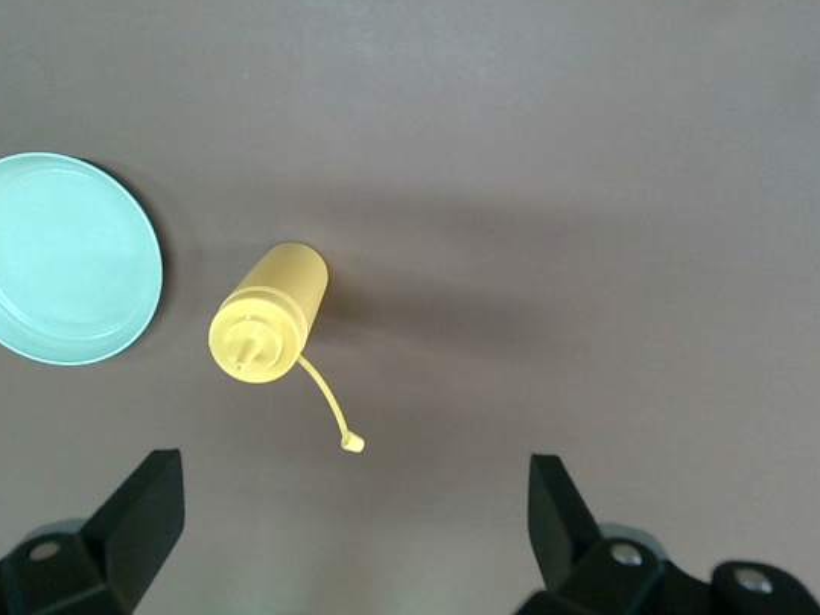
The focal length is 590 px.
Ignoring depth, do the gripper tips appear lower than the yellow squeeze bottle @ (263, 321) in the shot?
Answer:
yes
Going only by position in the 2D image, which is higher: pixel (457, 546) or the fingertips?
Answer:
the fingertips
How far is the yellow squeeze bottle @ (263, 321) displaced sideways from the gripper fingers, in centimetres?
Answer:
left 7.6 centimetres
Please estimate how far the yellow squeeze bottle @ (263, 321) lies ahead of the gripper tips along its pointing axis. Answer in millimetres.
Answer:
222 millimetres
